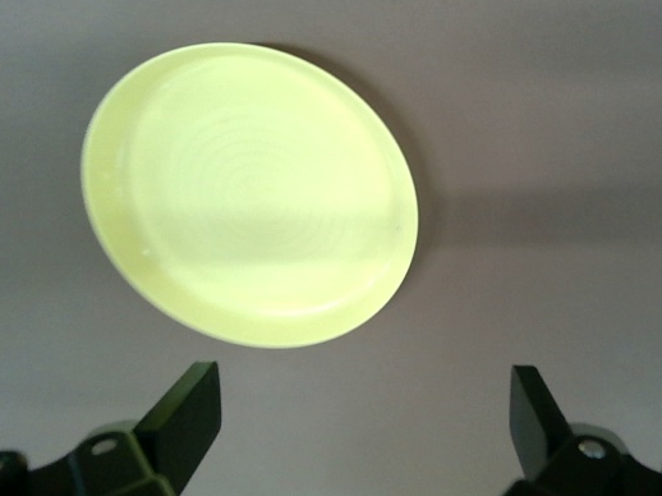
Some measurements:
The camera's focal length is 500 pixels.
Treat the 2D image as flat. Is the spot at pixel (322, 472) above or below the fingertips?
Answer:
below
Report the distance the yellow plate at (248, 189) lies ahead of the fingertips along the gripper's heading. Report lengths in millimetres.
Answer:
128 mm
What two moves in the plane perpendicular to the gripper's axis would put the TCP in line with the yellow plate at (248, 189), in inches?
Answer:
left 3.0 in / up 2.0 in
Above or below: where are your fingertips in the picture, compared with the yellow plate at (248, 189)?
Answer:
below
